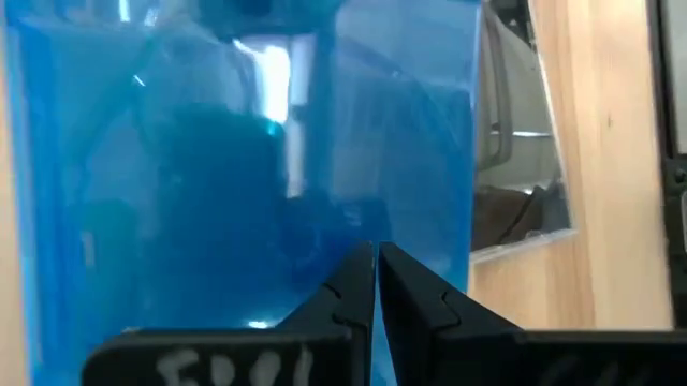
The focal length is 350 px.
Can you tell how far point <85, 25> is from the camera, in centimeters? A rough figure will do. 11
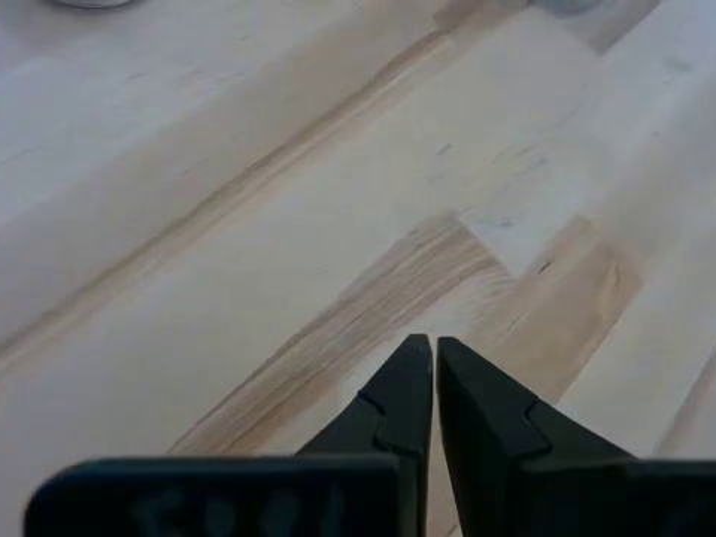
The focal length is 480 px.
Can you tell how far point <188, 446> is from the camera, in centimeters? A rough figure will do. 15
